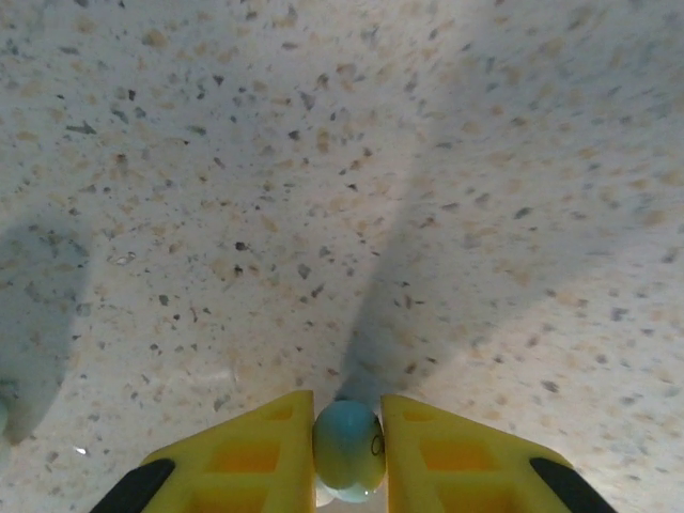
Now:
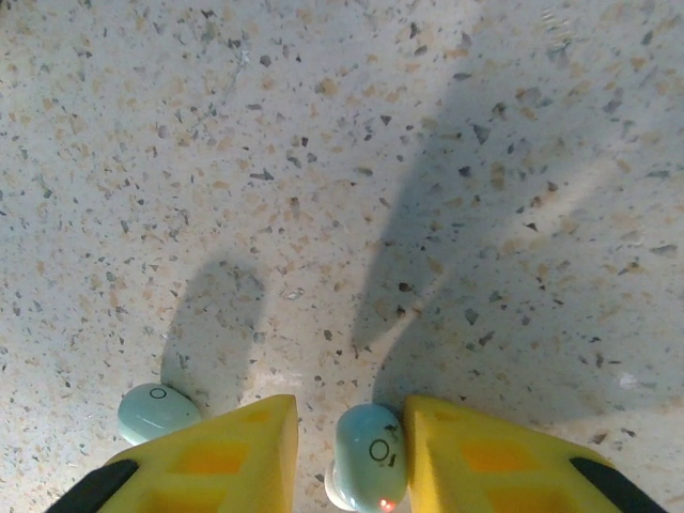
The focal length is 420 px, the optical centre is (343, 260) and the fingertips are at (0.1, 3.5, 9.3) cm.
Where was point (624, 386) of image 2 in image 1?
[427, 322]
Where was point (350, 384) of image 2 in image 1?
[189, 349]
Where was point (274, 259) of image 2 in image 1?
[99, 221]
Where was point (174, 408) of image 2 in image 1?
out of view
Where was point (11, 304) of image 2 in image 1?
out of view
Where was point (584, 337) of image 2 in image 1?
[396, 283]
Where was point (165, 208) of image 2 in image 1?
out of view
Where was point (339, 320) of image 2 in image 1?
[175, 283]
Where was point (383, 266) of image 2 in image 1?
[219, 226]
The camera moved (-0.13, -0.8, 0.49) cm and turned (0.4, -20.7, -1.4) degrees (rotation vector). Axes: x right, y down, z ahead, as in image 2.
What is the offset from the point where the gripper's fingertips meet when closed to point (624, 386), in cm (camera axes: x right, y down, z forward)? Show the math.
Match in image 1: (427, 322)
Lens distortion: small
Corrected for the turn = (427, 322) rotated by (-0.4, 20.7, 1.4) degrees = (604, 339)
Shift in y = 339 - 386 = -47 px
Pixels from centre = 339 - 260 = 79 px
Depth = (focal length × move down - pixels from centre × move ahead) / shift = (420 × (-0.8) - 79 × 0.49) / (-47) = (-336 - 38.71) / (-47) = -374.71 / (-47) = 8.0 cm
Right of the camera = (x - centre x) × depth / focal length = (624 - 343) × 8.0 / 420 = 5.4 cm
Down from the camera = (y - centre y) × depth / focal length = (386 - 260) × 8.0 / 420 = 2.4 cm
From the fingertips = (right, down, depth) - fingertips = (5.4, 2.4, 8.0) - (0.1, 3.5, 9.3) = (5.3, -1.1, -1.3) cm
Between the fingers? no
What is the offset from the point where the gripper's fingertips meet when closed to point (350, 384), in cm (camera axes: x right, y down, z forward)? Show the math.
Match in image 1: (189, 349)
Lens distortion: small
Corrected for the turn = (189, 349) rotated by (-0.4, 20.7, 1.4) degrees = (345, 345)
Shift in y = 345 - 384 = -39 px
Pixels from centre = 345 - 260 = 85 px
Depth = (focal length × move down - pixels from centre × move ahead) / shift = (420 × (-0.8) - 85 × 0.49) / (-39) = (-336 - 41.65) / (-39) = -377.65 / (-39) = 9.7 cm
Right of the camera = (x - centre x) × depth / focal length = (350 - 343) × 9.7 / 420 = 0.2 cm
Down from the camera = (y - centre y) × depth / focal length = (384 - 260) × 9.7 / 420 = 2.9 cm
From the fingertips = (right, down, depth) - fingertips = (0.2, 2.9, 9.7) - (0.1, 3.5, 9.3) = (0.1, -0.6, 0.4) cm
Between the fingers? maybe
